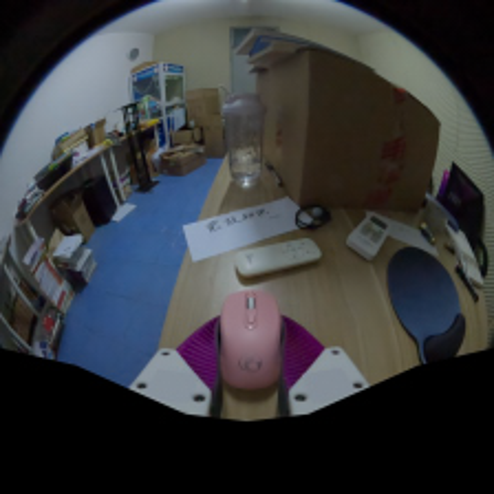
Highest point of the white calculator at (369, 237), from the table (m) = 0.017
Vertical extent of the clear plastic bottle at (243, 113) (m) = 0.204
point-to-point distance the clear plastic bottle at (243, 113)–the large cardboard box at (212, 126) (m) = 2.682
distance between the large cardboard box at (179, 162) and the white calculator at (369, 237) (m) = 2.389
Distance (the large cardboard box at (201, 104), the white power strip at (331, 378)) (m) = 3.172
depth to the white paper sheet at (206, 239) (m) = 0.304
